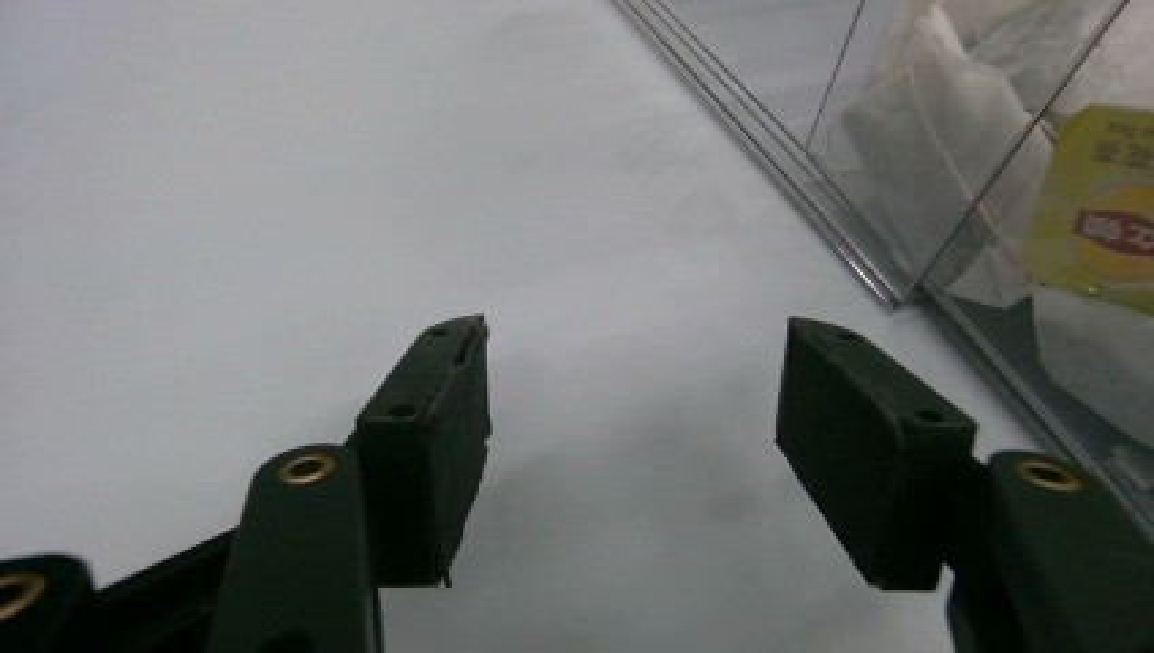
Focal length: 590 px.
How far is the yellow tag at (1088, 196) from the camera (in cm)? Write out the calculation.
Physical size ≈ 3.2 cm
Edge pixels: (1088, 107), (1088, 295)
Apparent size = 295 − 107 = 188 px
Distance from the camera = focal length × physical size ÷ apparent size = 590 × 3.2 ÷ 188 = 10.0 cm
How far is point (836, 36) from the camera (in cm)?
22.0
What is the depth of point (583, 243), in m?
0.15
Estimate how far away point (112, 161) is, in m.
0.17
